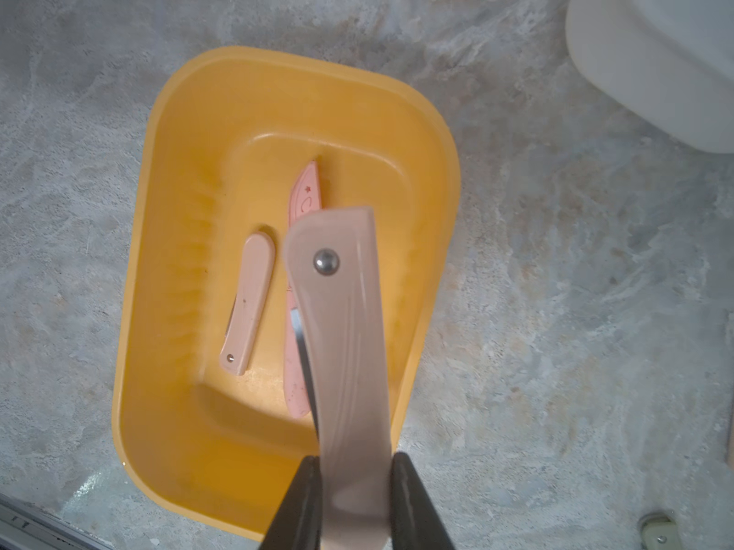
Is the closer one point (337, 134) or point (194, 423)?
point (337, 134)

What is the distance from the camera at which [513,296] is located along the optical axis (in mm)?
223

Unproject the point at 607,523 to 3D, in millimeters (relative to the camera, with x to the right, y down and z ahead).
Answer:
(177, 171, 228)

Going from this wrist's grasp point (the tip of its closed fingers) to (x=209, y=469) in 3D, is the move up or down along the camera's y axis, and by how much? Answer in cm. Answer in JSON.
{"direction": "down", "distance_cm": 7.9}

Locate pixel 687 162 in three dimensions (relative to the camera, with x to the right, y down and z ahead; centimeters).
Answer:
(20.5, -6.7, 21.0)

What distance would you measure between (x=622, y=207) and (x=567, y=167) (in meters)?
0.044

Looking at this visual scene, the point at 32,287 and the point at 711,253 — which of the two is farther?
the point at 32,287

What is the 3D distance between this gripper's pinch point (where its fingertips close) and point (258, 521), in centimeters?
14.4

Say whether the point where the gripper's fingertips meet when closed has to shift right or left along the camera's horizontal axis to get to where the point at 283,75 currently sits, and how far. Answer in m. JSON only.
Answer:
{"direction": "left", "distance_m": 0.041}

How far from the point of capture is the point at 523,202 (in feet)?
0.716

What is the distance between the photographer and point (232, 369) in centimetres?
22.8

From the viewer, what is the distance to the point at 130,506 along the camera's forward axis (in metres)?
0.257

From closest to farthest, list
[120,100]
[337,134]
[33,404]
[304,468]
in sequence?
[304,468] → [337,134] → [120,100] → [33,404]

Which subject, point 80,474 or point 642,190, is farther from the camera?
point 80,474

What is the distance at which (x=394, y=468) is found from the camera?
0.083m

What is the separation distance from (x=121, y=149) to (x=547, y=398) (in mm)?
367

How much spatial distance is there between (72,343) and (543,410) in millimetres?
381

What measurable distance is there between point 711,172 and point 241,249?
12.58 inches

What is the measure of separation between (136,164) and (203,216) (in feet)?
0.254

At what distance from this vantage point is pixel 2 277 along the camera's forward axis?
0.250 m

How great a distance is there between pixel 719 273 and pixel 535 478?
0.583ft

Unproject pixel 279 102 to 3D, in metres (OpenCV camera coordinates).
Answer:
(-0.053, -0.096, 0.187)

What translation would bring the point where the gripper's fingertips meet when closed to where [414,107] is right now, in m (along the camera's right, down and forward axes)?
(0.026, -0.129, 0.059)

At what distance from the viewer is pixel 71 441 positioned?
0.255 metres

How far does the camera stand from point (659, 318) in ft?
0.708

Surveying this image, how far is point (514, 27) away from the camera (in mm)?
212

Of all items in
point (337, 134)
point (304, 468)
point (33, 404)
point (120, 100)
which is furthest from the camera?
point (33, 404)
